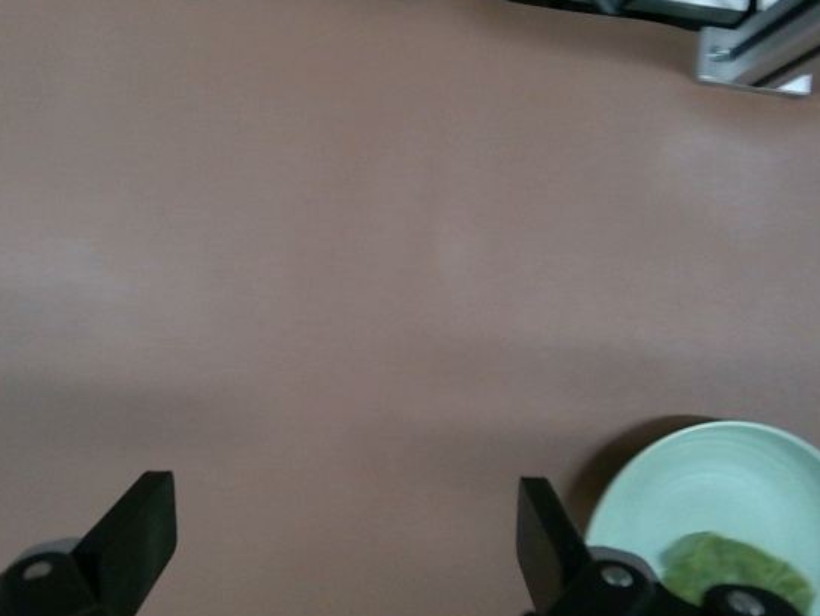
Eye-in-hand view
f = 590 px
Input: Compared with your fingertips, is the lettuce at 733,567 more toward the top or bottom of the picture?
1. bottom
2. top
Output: 1
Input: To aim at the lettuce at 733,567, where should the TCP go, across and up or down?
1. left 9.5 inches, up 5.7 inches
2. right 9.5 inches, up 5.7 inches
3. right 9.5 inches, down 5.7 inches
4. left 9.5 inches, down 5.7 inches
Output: 3
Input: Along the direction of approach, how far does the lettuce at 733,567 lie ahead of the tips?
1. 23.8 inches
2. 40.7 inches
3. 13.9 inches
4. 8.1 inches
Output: 4
